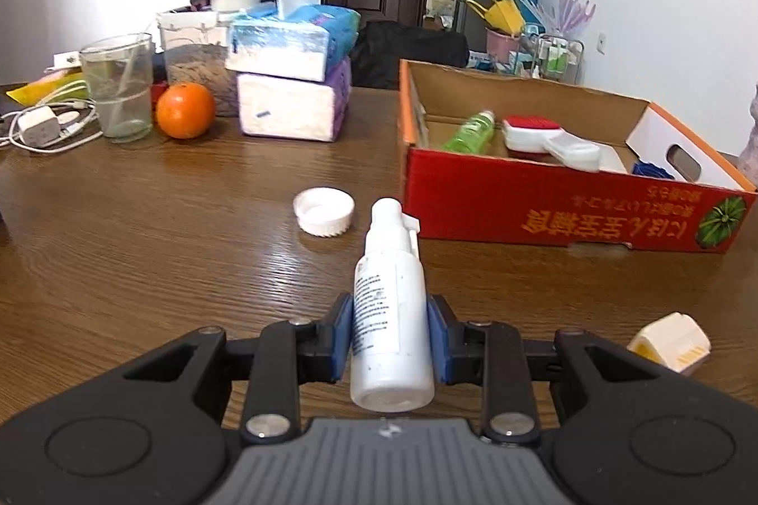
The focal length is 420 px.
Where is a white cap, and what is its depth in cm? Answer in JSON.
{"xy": [324, 210], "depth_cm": 29.5}
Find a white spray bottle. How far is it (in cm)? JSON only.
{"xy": [392, 374], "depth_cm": 11.6}
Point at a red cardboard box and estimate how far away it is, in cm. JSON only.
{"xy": [492, 198], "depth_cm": 27.4}
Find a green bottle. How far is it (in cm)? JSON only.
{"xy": [473, 137], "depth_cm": 37.9}
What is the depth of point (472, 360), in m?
0.097
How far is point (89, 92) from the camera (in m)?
0.345
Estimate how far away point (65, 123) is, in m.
0.405
